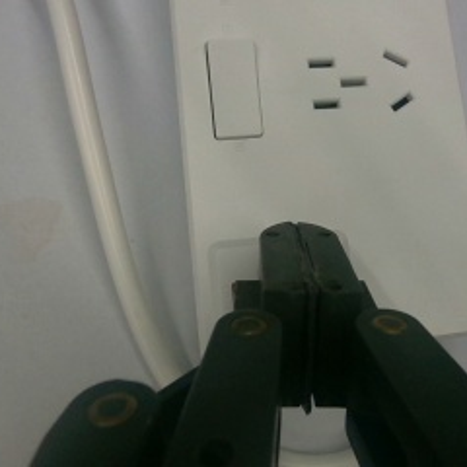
1. I'm wondering whether the rocker switch at x=234, y=88 is less wide than 0.03 meters.
Yes
2. Could you estimate how far the strip at x=331, y=156 is from the camera? I need it in m. No need to be exact. Answer in a sentence.
Looking through the camera, the strip at x=331, y=156 is about 0.12 meters away.
3. how far away is the rocker switch at x=234, y=88 from the camera in this shot
I need it in m. No need to be exact. Answer in a sentence.
The distance between the lens and the rocker switch at x=234, y=88 is 0.12 meters.
4. Before I go further, how long is the rocker switch at x=234, y=88? I need it in m. No need to be exact. Answer in a sentence.
The overall length of the rocker switch at x=234, y=88 works out to 0.03 meters.
5. If I'm looking through this camera, how far away is the socket at x=357, y=82? I need it in m. No need to be exact. Answer in a sentence.
In camera coordinates, the socket at x=357, y=82 has a depth of 0.12 meters.
